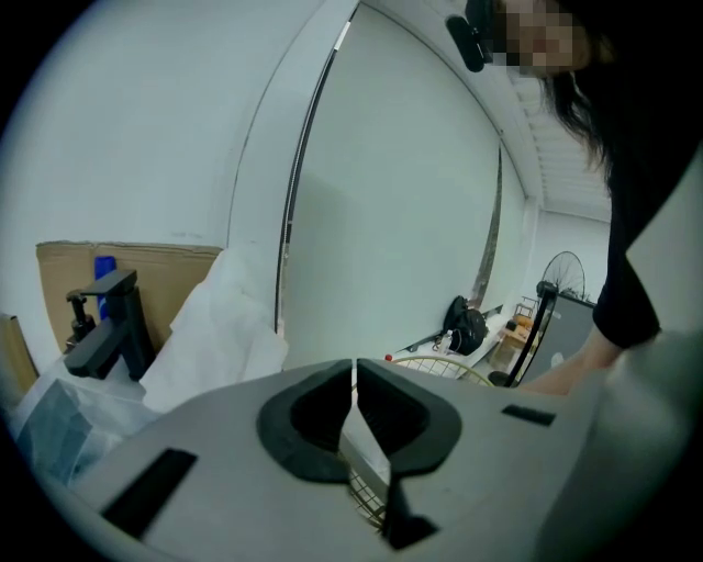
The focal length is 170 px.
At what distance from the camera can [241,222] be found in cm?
24.8

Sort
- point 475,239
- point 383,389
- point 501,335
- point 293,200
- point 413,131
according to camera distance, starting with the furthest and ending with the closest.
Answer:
point 501,335 → point 475,239 → point 413,131 → point 293,200 → point 383,389

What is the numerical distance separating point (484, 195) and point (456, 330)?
1.123m

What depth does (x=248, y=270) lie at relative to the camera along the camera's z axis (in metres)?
0.272

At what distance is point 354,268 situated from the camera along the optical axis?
1.963ft

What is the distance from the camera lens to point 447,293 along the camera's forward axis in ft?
3.470

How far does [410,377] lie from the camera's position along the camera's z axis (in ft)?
0.253

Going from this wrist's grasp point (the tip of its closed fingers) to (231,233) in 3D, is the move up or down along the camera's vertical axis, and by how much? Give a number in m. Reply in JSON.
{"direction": "up", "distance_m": 0.131}

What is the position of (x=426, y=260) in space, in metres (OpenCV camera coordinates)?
(0.388, -0.090, 0.816)

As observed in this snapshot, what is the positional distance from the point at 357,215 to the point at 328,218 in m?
0.106

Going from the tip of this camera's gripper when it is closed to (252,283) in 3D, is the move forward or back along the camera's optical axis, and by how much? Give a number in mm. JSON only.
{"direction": "forward", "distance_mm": 168}

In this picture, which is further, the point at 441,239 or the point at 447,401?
the point at 441,239

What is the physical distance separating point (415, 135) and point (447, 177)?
30.5cm

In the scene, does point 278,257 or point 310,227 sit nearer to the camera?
point 278,257

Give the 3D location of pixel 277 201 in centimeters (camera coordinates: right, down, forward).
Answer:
(-13.5, -13.8, 26.8)

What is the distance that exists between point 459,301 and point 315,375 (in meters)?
1.486

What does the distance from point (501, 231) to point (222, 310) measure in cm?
216.6

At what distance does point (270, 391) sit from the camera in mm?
61

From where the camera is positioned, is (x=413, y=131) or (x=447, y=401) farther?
(x=413, y=131)

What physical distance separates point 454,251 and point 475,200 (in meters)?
0.465

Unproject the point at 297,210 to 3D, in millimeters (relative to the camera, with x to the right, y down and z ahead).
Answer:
(-158, -195, 443)

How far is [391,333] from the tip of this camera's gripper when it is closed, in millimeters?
778

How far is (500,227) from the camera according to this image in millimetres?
1325

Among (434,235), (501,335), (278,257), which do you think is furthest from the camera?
(501,335)

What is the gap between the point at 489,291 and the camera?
1.538 metres

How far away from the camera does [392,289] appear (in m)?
0.735

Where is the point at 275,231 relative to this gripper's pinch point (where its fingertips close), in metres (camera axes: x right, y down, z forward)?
(-0.148, -0.139, 0.171)
